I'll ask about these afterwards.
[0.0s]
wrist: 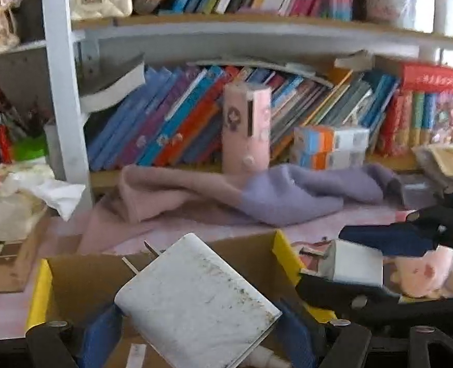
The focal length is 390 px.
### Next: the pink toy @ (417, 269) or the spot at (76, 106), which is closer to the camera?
The pink toy @ (417, 269)

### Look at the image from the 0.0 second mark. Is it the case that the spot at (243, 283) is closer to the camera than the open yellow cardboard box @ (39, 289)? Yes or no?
Yes

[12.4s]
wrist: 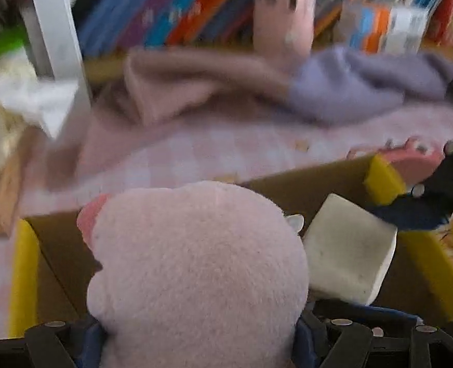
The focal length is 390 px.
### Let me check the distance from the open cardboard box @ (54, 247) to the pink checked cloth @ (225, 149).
0.252 m

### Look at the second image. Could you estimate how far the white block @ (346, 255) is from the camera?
0.177 m

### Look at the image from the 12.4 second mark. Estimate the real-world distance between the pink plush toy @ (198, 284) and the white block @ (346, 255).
0.105 m

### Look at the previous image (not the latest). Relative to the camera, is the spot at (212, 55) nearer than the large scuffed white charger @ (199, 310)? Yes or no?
No

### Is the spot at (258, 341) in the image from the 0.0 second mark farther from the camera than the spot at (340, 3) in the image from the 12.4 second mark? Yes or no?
No

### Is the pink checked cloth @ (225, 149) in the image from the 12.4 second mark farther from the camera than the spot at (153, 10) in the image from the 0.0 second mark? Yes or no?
No

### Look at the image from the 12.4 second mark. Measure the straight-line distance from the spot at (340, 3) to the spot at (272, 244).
0.544 m

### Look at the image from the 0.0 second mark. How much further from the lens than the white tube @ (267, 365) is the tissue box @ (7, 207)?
0.110 m

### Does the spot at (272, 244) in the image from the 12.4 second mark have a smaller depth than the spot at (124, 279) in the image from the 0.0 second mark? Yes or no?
Yes

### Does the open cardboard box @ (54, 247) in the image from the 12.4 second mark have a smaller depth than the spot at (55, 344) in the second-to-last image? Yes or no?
No

